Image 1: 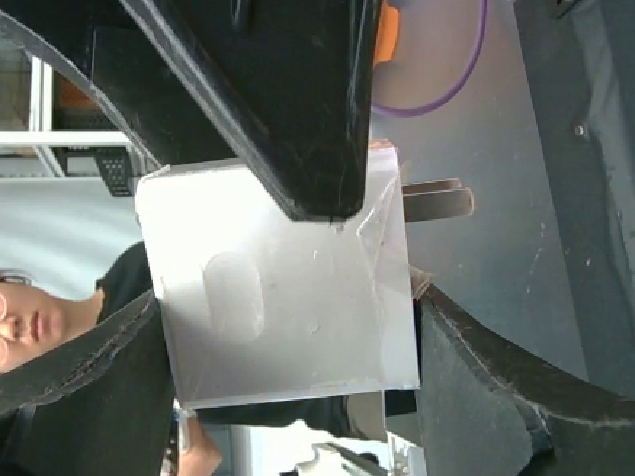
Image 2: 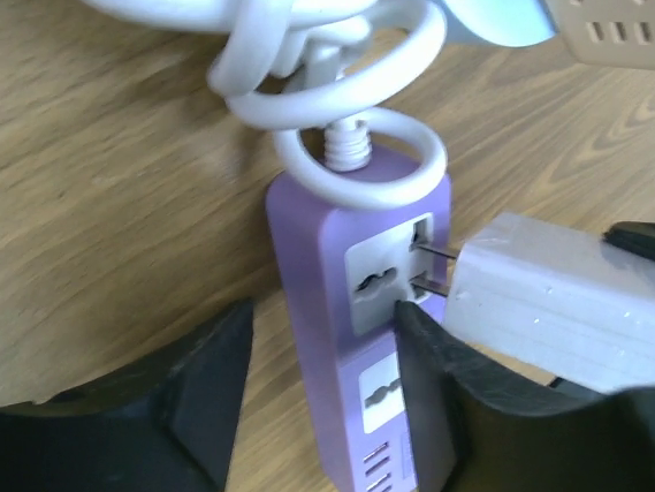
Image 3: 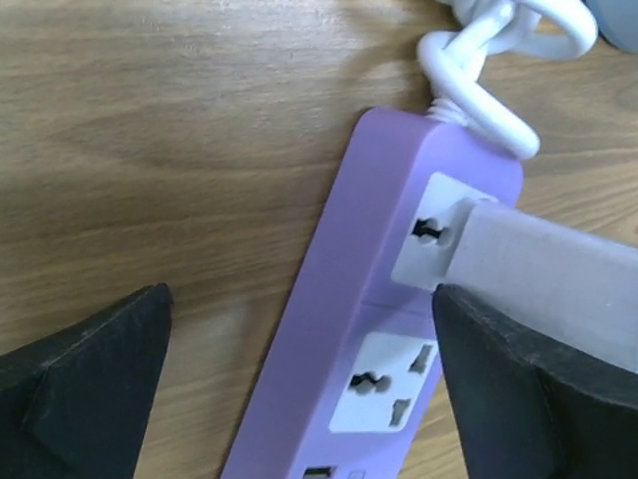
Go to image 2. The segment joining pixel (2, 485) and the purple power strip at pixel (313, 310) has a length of 3.9 inches.
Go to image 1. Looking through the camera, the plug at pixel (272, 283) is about 4.9 inches away.
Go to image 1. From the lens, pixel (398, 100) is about 29.1 inches away.
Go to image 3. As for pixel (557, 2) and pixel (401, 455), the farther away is pixel (401, 455).
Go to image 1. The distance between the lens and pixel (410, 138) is 27.9 inches.
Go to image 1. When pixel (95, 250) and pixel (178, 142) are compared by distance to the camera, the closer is pixel (178, 142).
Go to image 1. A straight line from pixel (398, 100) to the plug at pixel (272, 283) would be 25.7 inches long.
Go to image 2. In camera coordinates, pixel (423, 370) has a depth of 4.0 inches.
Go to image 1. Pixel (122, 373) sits 4.0 inches from the camera.
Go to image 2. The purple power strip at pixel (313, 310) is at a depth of 5.6 inches.
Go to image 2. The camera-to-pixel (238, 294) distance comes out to 5.9 inches.
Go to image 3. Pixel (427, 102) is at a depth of 7.0 inches.
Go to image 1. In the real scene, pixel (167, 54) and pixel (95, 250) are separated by 95.3 inches, point to point.
